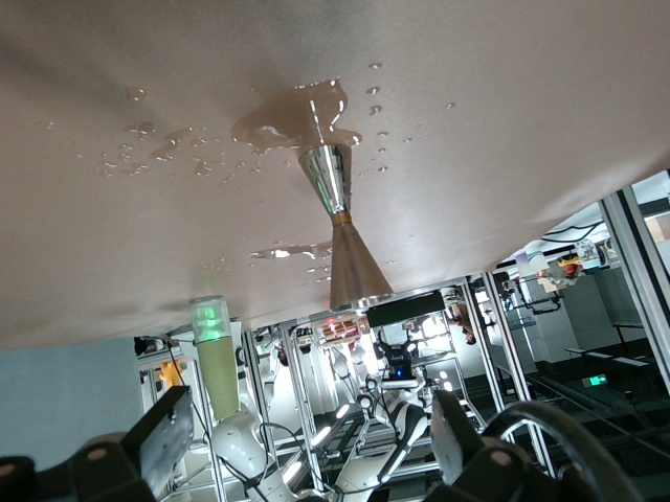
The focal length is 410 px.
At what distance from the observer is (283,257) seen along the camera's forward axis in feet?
2.010

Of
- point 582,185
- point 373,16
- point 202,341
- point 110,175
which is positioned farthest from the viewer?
point 202,341

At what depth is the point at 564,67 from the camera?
0.269m

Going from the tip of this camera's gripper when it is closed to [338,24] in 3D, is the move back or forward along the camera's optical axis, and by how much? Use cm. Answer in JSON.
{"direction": "forward", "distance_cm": 2.1}

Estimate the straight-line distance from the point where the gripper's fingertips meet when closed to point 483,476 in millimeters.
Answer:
82

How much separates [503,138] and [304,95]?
0.215m

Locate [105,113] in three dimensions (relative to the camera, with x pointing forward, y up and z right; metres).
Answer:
(0.205, 0.073, -0.119)

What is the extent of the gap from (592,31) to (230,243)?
1.255ft

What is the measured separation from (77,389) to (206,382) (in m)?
1.200

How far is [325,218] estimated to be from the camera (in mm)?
472

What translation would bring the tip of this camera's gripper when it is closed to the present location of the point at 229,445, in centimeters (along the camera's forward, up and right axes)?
(95.9, -46.6, -29.2)

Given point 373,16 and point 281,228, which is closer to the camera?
point 373,16

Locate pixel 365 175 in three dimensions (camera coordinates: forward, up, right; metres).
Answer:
(0.370, 0.073, 0.025)

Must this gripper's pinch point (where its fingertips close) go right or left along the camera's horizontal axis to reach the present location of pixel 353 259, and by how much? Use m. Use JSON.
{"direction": "right", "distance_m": 0.021}

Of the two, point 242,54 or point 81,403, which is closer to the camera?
point 242,54

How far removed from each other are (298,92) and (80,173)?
0.148 meters

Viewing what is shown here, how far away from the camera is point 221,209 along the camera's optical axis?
36.9 cm

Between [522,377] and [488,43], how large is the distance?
174.9 cm

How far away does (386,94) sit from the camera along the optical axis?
0.825 ft

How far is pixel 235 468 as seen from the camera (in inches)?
44.77

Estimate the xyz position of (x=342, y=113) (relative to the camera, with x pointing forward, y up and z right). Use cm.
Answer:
(25.9, 9.1, 0.3)

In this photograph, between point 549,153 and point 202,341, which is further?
point 202,341

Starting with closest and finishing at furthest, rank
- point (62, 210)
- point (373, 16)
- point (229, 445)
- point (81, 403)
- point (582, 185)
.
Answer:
point (373, 16), point (62, 210), point (582, 185), point (229, 445), point (81, 403)

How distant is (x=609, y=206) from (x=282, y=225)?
554 millimetres

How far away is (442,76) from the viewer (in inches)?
9.71

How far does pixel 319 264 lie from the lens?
73.3 cm

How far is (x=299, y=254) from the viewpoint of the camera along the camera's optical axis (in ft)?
2.048
